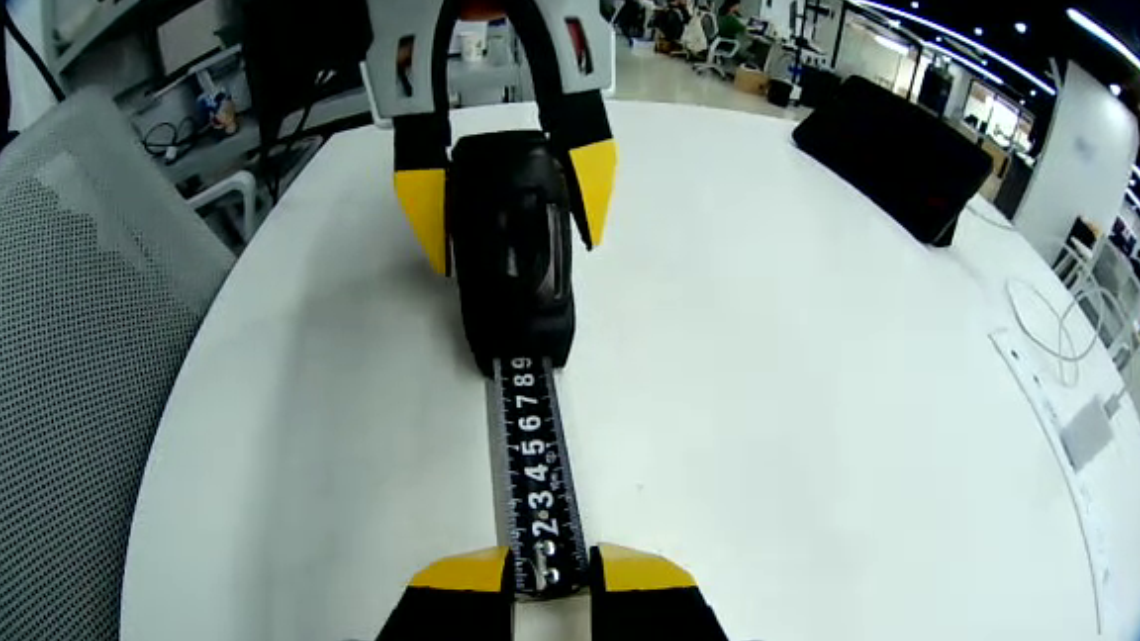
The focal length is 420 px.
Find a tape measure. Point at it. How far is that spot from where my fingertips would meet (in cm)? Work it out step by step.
Where the fingertips would meet: at (553, 544), depth ≈ 12.5 cm
Tape measure: at (539, 499), depth ≈ 13.1 cm
Forward = object depth − fingertip depth = 13.1 − 12.5 = 0.6 cm
Right of the fingertips ≈ -0.4 cm
Down from the fingertips ≈ -1.4 cm
Total distance = √(forward² + right² + down²) = √(0.6² + (-0.4)² + (-1.4)²) = 1.6 cm
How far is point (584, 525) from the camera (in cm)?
13.4
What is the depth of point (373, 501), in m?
0.139
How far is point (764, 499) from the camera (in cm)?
13.6
